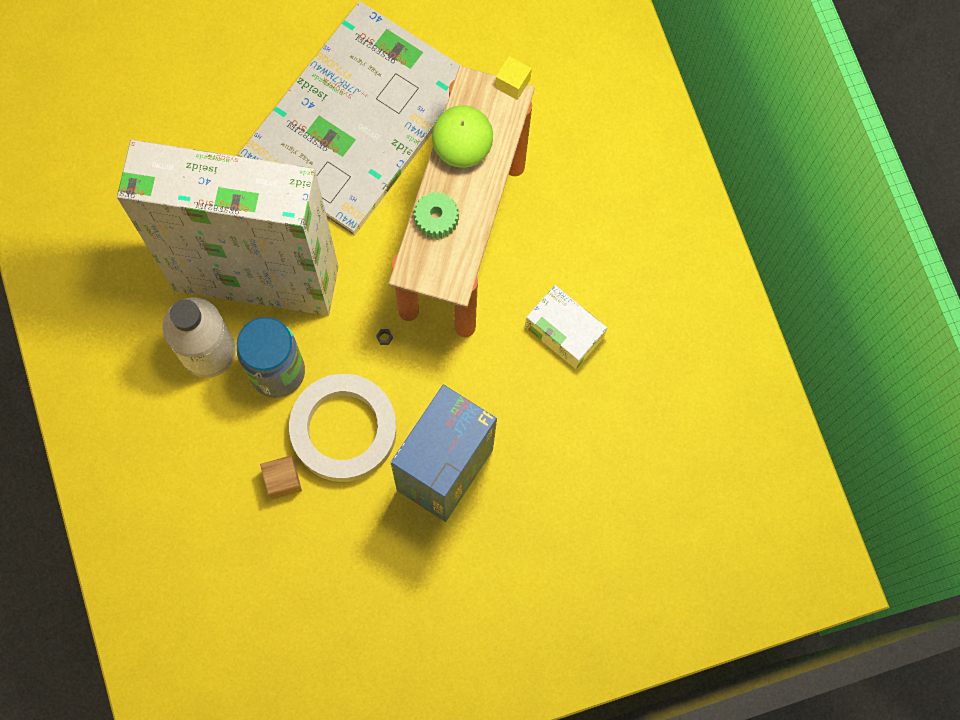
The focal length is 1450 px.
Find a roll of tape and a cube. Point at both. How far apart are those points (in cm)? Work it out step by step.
Roll of tape: pixel (326, 393), depth ≈ 156.5 cm
Cube: pixel (280, 477), depth ≈ 153.0 cm
Offset in the image plane ≈ 9.9 cm
Depth offset = 156.5 - 153.0 = 3.5 cm
Total distance = √(offset in the image plane² + depth offset²) = √(9.9² + 3.5²) = 10.5 cm
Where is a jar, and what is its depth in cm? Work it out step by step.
Pixel: (270, 357)
Edges: (243, 368), (297, 346)
Apparent span = √((297 - 243)² + (368 - 346)²) = 58 px
Actual span ≈ 5.9 cm
Distance = focal length · actual span / apparent span = 1450 · 5.9 / 58 = 147.5 cm
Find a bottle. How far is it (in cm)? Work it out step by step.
Pixel: (199, 337)
Edges: (175, 353), (223, 321)
Apparent span = √((223 - 175)² + (353 - 321)²) = 58 px
Actual span ≈ 5.9 cm
Distance = focal length · actual span / apparent span = 1450 · 5.9 / 58 = 147.5 cm
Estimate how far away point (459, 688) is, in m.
1.511
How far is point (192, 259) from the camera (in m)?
1.489
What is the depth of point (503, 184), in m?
1.478
